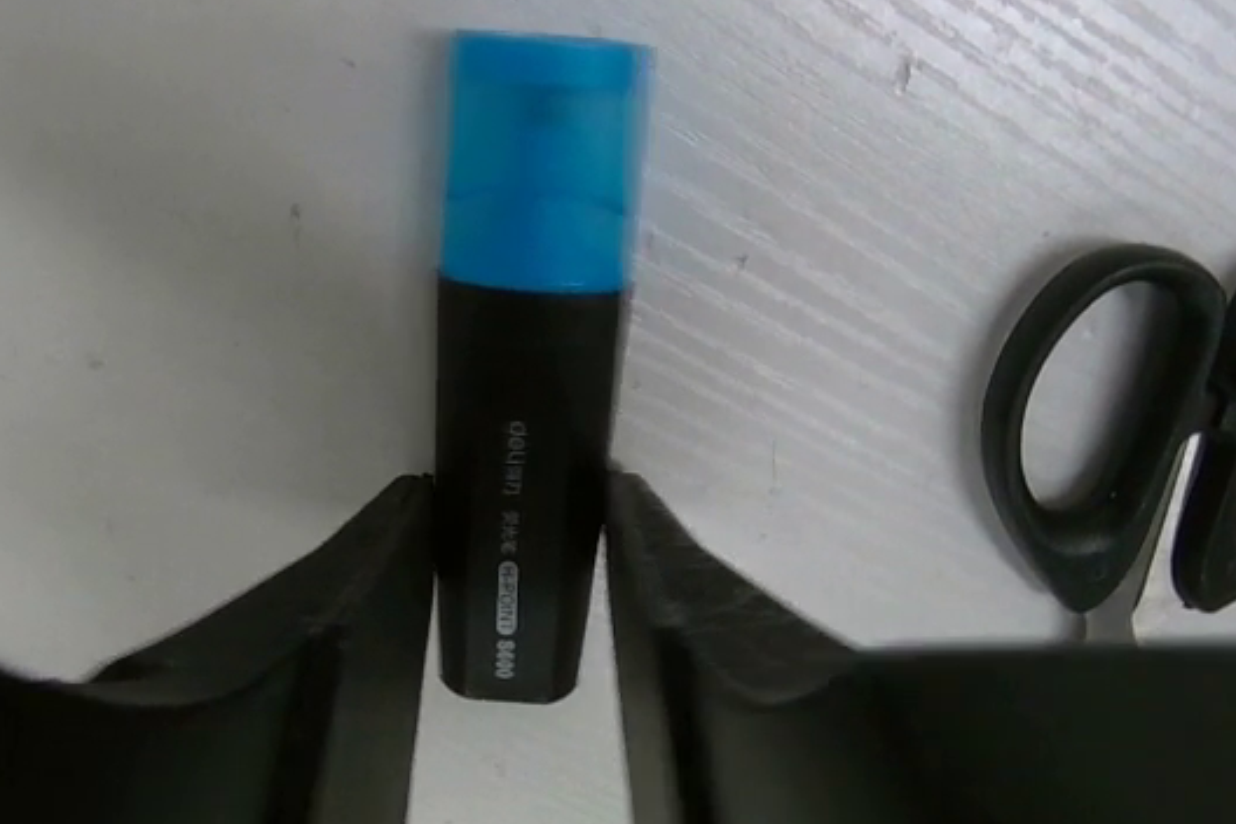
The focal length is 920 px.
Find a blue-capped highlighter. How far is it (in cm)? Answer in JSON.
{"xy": [544, 111], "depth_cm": 11.4}
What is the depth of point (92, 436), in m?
0.144
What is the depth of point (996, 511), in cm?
15.0
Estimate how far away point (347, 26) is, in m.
0.123
